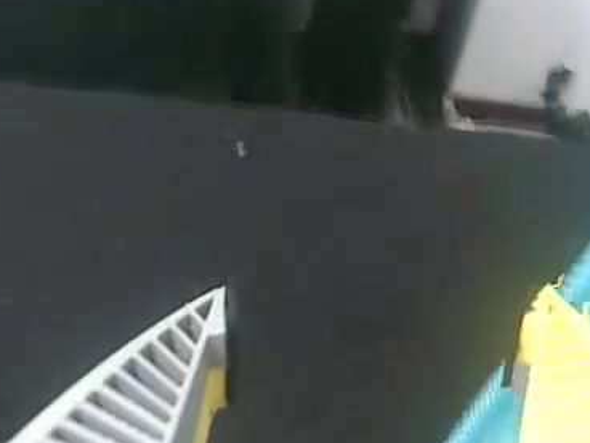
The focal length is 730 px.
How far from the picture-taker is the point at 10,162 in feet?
1.474

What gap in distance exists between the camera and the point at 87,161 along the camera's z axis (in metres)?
0.459

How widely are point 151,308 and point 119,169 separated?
0.126 m

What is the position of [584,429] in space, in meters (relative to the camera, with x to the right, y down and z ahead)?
(0.040, 0.029, 0.101)

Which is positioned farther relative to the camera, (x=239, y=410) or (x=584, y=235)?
(x=584, y=235)

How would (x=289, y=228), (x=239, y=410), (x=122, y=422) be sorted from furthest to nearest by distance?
(x=289, y=228), (x=239, y=410), (x=122, y=422)

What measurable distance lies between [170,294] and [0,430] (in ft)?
0.330

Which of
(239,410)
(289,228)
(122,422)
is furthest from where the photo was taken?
(289,228)

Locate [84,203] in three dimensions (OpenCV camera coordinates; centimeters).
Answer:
(-12.1, -1.1, 42.5)

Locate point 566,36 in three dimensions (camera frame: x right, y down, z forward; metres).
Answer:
(0.651, -0.444, 1.724)

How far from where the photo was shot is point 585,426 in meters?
0.101

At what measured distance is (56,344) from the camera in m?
0.338

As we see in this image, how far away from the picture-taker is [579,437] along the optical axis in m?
0.100

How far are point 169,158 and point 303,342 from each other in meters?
0.176

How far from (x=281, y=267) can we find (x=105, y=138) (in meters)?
0.166

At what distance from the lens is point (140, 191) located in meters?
0.438

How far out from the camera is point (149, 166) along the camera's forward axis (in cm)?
46.0

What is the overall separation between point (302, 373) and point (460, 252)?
5.32 inches

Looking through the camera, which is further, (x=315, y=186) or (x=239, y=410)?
(x=315, y=186)

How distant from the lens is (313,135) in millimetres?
510

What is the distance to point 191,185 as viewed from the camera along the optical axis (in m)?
0.447

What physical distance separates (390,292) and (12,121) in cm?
27.8
